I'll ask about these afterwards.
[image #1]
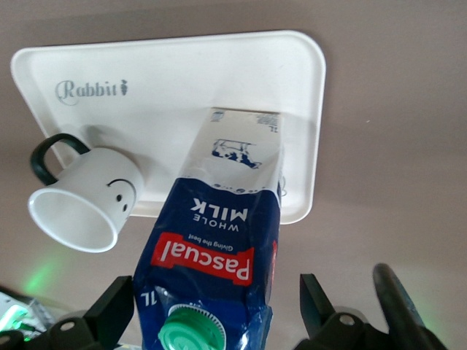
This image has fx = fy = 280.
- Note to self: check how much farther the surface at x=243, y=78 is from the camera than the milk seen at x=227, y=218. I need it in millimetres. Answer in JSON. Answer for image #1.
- {"value_mm": 86}
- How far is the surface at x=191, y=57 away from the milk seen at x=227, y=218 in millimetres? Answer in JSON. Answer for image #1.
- {"value_mm": 160}
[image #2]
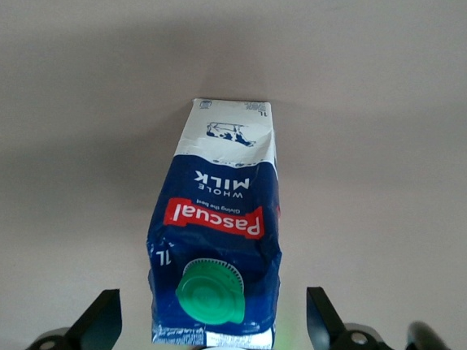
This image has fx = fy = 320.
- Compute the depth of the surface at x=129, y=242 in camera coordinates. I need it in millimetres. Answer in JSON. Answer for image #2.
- {"value_mm": 412}
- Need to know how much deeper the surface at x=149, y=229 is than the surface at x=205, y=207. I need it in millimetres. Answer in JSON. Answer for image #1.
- {"value_mm": 242}
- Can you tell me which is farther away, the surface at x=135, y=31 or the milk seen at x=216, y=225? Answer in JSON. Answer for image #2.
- {"value": "surface at x=135, y=31"}
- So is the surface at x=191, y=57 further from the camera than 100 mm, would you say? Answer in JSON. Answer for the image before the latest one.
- {"value": true}
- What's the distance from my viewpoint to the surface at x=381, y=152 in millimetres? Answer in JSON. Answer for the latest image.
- {"value_mm": 337}
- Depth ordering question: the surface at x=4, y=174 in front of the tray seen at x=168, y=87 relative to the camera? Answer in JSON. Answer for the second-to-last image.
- {"value": false}
